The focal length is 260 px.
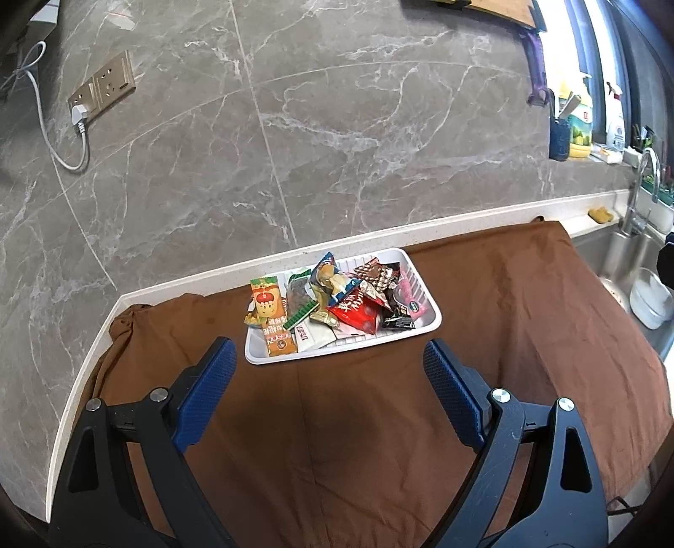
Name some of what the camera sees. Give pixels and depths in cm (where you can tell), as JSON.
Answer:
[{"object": "bench", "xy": [590, 207]}, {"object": "white tray", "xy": [434, 312], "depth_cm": 36.4}]

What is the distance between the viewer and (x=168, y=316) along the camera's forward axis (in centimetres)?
51.2

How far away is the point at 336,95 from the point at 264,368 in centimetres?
44.9

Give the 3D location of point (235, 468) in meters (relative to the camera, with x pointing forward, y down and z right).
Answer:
(0.265, 0.258, -0.126)

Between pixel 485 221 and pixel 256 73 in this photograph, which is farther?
pixel 485 221

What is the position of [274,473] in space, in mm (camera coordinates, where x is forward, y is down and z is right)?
(258, 250, -70)

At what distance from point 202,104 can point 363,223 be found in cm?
37.7

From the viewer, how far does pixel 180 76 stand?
288 mm

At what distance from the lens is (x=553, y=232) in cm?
45.2

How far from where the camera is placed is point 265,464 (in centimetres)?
26.8

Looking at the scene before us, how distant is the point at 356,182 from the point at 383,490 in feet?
1.564

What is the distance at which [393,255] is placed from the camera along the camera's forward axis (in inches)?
20.17

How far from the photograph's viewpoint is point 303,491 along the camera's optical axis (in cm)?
23.6

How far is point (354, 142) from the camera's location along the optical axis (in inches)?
15.99

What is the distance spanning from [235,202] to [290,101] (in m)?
0.213

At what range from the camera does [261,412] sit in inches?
13.01

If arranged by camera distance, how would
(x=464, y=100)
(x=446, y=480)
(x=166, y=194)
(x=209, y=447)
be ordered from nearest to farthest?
(x=446, y=480) < (x=209, y=447) < (x=464, y=100) < (x=166, y=194)

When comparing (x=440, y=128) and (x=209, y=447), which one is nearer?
(x=209, y=447)
